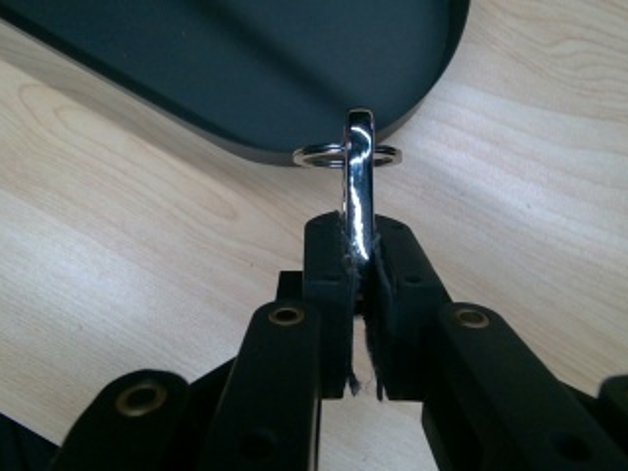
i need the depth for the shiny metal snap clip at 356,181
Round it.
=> Roughly 8cm
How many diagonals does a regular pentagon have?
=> A regular pentagon has five diagonals.
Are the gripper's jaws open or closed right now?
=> The jaws are closed, pinching something between them.
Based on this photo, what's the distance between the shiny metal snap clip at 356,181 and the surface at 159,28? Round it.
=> Roughly 18cm
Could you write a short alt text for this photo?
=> A black robotic gripper holds a shiny metal piece with a ring above a wooden surface, near a dark tray.
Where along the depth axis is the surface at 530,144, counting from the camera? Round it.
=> Roughly 21cm
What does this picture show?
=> It shows a black gripper holding a shiny silver metal item with a ring attached, over a light wood-grain surface with a dark, round-cornered tray at the top.
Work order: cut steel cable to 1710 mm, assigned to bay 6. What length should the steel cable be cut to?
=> 1710 mm
